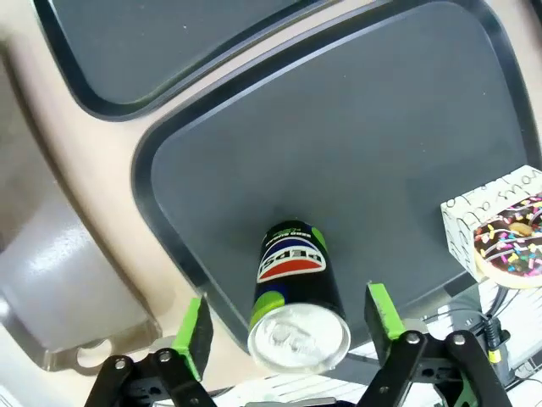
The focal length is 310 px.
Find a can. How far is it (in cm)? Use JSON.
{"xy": [300, 332], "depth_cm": 14.2}
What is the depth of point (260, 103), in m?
0.21
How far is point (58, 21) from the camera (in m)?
0.19
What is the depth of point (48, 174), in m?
0.24
